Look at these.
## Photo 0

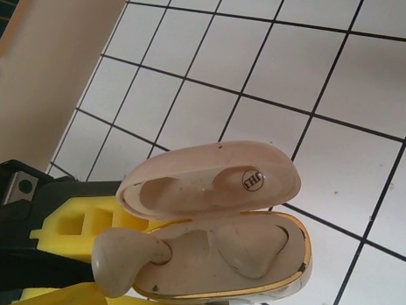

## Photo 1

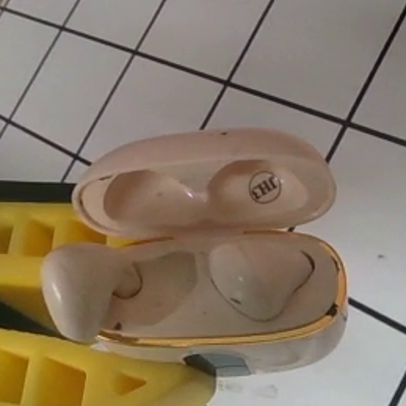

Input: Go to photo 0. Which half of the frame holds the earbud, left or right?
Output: Left
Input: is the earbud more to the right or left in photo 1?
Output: Left
